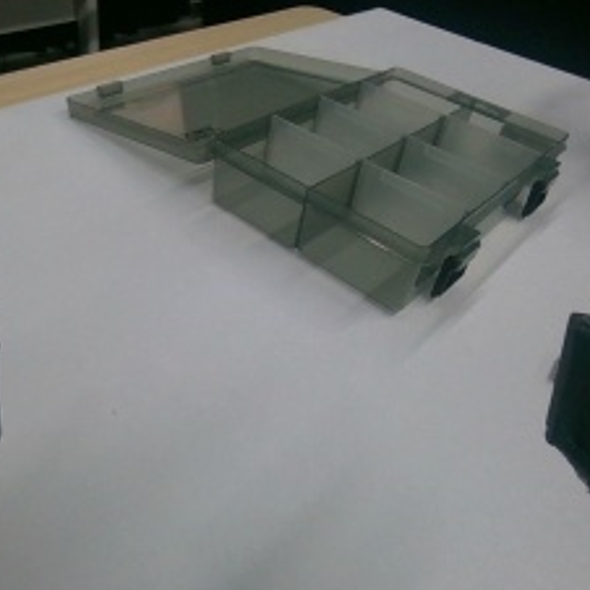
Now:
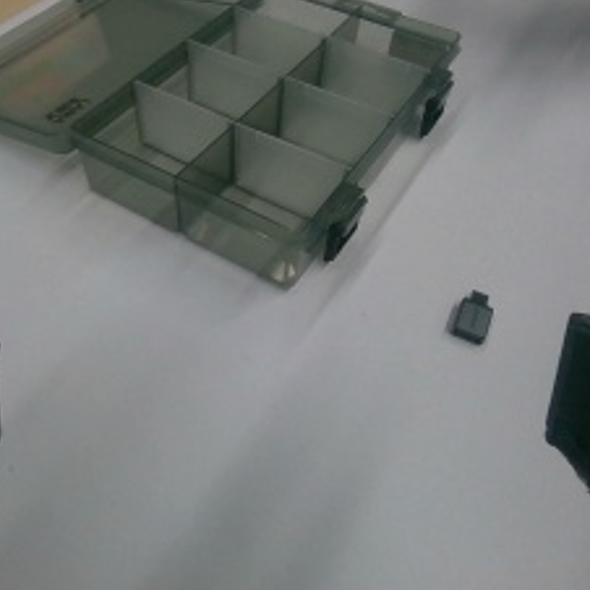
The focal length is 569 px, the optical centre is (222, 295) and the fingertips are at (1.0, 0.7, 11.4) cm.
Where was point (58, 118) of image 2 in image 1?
[194, 138]
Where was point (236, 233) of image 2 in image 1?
[356, 250]
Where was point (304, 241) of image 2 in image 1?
[423, 263]
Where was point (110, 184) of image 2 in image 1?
[237, 197]
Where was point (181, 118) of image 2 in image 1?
[310, 152]
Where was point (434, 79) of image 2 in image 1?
[544, 164]
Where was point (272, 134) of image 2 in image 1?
[397, 175]
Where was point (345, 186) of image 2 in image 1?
[462, 227]
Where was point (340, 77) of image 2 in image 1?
[452, 151]
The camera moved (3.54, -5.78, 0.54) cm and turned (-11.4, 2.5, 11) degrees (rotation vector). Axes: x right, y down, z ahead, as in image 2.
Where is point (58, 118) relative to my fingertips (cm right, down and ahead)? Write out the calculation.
Same point in image 1: (194, 138)
Lens distortion: small
Without the rotation = (194, 138) rotated by (11.4, -2.5, -11) degrees = (122, 19)
Parallax in y = 19 - 118 = -99 px
Pixels from centre = 19 - 295 = -276 px
Depth = (focal length * move down - pixels from centre * move ahead) / parallax = (569 * (-5.78) - (-276) * 0.54) / (-99) = (-3288.82 - (-149.04)) / (-99) = -3139.78 / (-99) = 31.7 cm
Right of the camera = (x - centre x) * depth / focal length = (58 - 222) * 31.7 / 569 = -9.1 cm
Down from the camera = (y - centre y) * depth / focal length = (118 - 295) * 31.7 / 569 = -9.9 cm
From the fingertips = (right, down, depth) - fingertips = (-9.1, -9.9, 31.7) - (1.0, 0.7, 11.4) = (-10.1, -10.6, 20.3) cm
If I closed now, would that point be between the fingertips? no
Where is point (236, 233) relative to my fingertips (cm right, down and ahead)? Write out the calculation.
Same point in image 1: (356, 250)
Lens distortion: small
Without the rotation = (356, 250) rotated by (11.4, -2.5, -11) degrees = (313, 111)
Parallax in y = 111 - 233 = -122 px
Pixels from centre = 111 - 295 = -184 px
Depth = (focal length * move down - pixels from centre * move ahead) / parallax = (569 * (-5.78) - (-184) * 0.54) / (-122) = (-3288.82 - (-99.36)) / (-122) = -3189.46 / (-122) = 26.1 cm
Right of the camera = (x - centre x) * depth / focal length = (236 - 222) * 26.1 / 569 = 0.6 cm
Down from the camera = (y - centre y) * depth / focal length = (233 - 295) * 26.1 / 569 = -2.8 cm
From the fingertips = (right, down, depth) - fingertips = (0.6, -2.8, 26.1) - (1.0, 0.7, 11.4) = (-0.4, -3.5, 14.7) cm
If I closed now, would that point be between the fingertips? no
